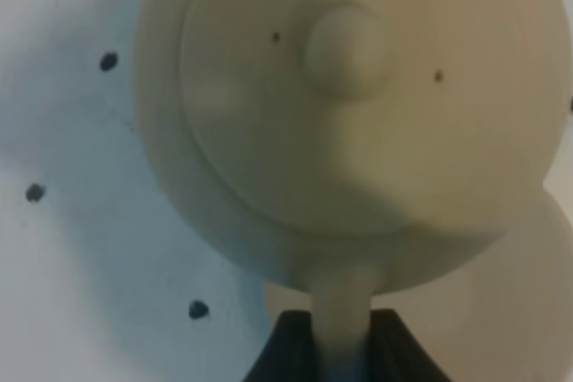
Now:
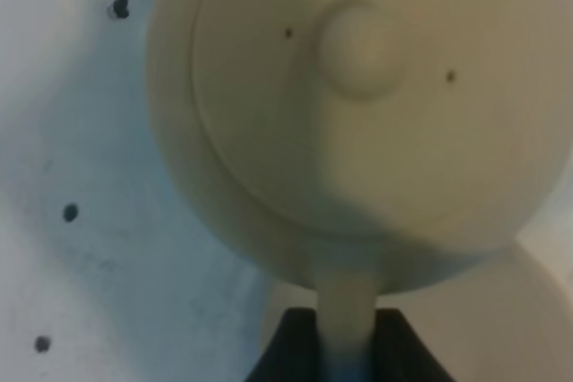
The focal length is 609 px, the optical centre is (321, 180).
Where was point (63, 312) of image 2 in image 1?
[68, 161]
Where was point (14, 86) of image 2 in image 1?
out of view
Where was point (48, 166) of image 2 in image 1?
[97, 7]
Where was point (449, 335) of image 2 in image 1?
[457, 274]
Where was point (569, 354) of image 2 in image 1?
[566, 320]
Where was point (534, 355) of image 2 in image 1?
[533, 313]
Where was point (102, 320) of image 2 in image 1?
[106, 179]
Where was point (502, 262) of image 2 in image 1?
[529, 215]
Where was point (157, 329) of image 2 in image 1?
[162, 202]
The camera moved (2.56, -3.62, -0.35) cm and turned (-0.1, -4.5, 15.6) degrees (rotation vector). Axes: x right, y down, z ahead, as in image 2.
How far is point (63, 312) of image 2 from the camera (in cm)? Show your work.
In image 1: (68, 161)
Lens distortion: small
Corrected for the turn = (68, 161) rotated by (0.1, 4.5, -15.6) degrees = (126, 221)
Disparity in y = 221 - 312 = -91 px
Pixels from centre = 221 - 180 = 41 px
Depth = (focal length * move down - pixels from centre * move ahead) / disparity = (609 * (-3.62) - 41 * (-0.35)) / (-91) = (-2204.58 - (-14.35)) / (-91) = -2190.23 / (-91) = 24.1 cm
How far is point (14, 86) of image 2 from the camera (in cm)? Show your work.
In image 1: out of view, so can't triangulate
Depth ~ 23.0 cm
